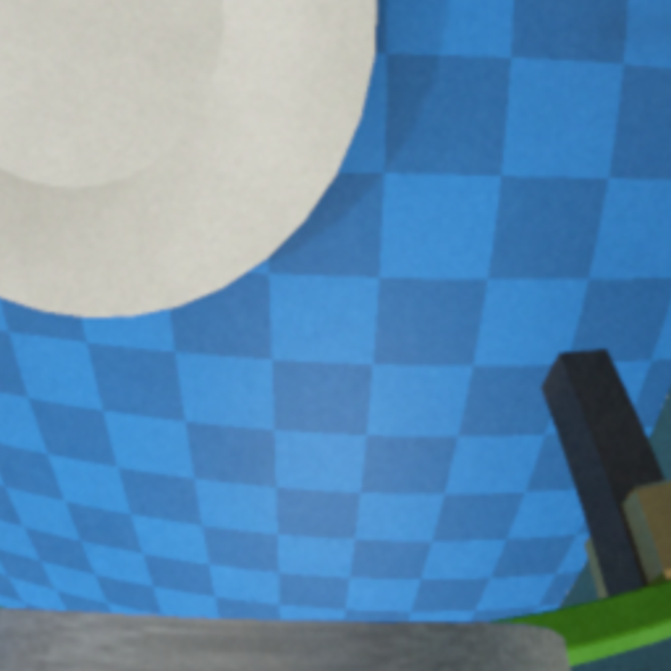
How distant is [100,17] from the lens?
0.517 ft

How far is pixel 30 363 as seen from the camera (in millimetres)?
248

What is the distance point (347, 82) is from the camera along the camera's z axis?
15.6 centimetres

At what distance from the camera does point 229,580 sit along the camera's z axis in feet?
1.10

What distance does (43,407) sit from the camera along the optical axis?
0.866 feet

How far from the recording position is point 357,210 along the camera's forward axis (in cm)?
19.8

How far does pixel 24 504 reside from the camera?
315mm

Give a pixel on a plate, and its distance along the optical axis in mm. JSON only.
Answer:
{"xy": [93, 3], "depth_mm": 155}
